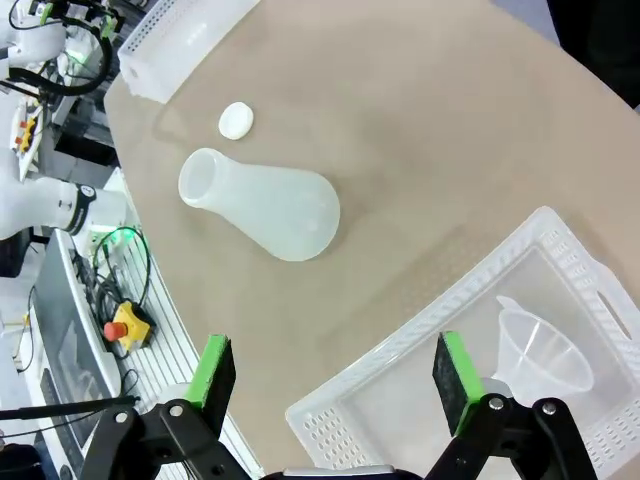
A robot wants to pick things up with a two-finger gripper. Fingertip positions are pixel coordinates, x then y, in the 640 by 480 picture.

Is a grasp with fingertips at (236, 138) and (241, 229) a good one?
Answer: Yes

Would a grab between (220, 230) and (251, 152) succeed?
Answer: Yes

